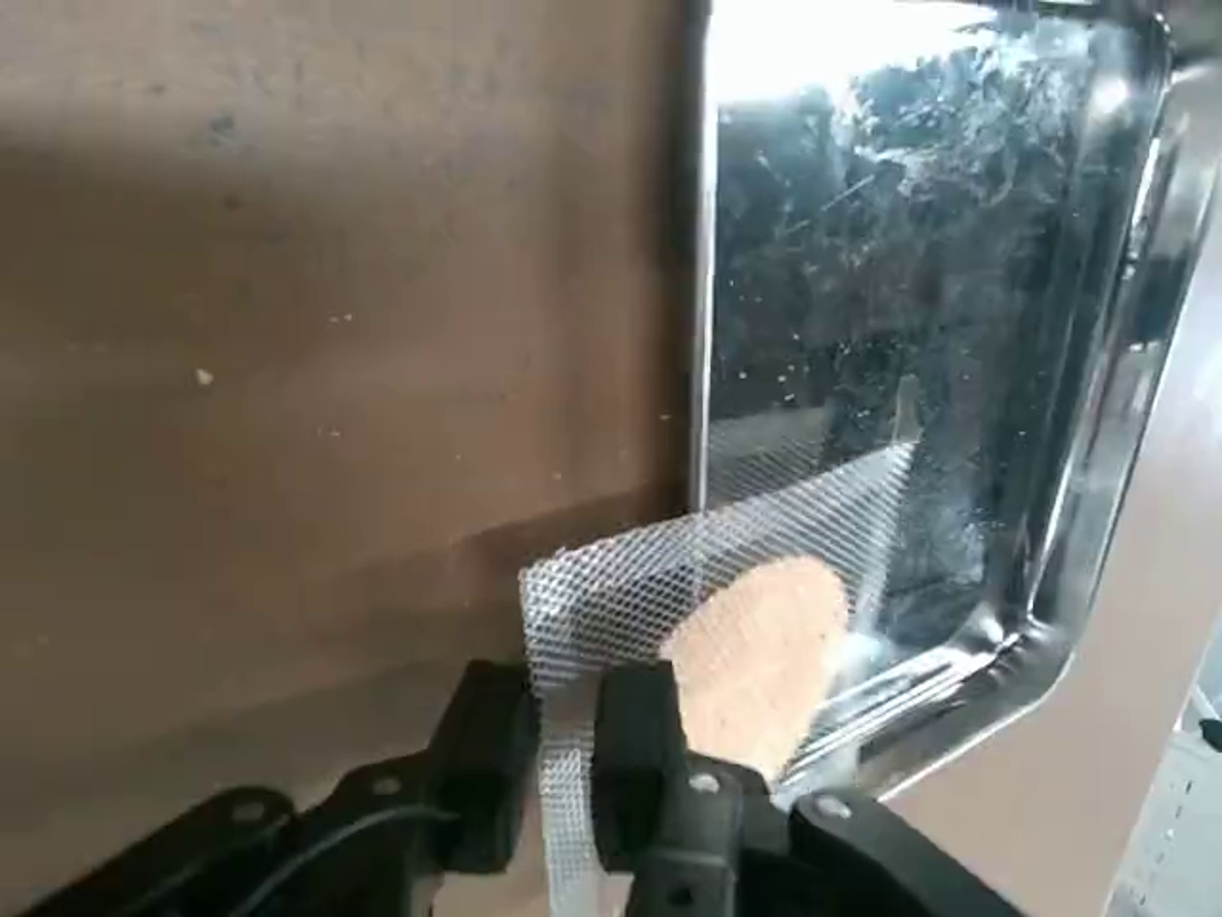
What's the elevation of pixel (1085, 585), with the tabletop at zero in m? 0.020
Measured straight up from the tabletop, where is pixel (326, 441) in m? 0.000
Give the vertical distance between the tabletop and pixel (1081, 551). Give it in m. 0.015
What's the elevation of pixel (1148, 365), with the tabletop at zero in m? 0.019
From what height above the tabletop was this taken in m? 0.141
